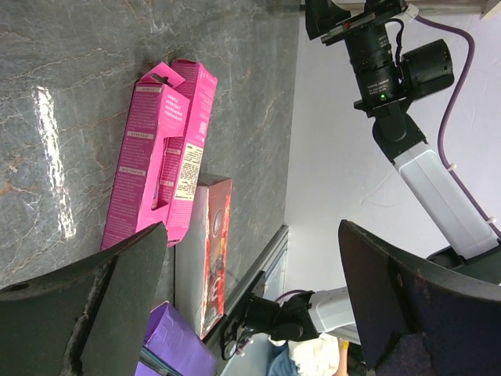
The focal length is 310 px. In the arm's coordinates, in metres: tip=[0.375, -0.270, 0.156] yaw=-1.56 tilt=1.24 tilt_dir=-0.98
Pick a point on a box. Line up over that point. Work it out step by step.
Box: pixel (200, 254)
Spot straight below the gripper: (49, 190)
Gap right in the picture ~ 0.127 m
Gap up in the picture ~ -0.112 m
Picture right, in the arm's axes = (cos(yaw), sin(yaw)) = (cos(-1.56), sin(-1.56)) = (0.011, -1.000)
Picture up, in the arm's axes = (-sin(yaw), cos(yaw)) = (1.000, 0.011)
Move = gap right * picture right + gap up * picture up = 0.127 * (0.011, -1.000) + (-0.112) * (1.000, 0.011) = (-0.111, -0.128) m
Target = tip + move = (0.375, -0.270) + (-0.111, -0.128) = (0.264, -0.398) m
Length of the move = sqrt((-0.111)**2 + (-0.128)**2) = 0.169 m
Lined up to begin with (within 0.02 m)? 0.169 >= 0.02, so no
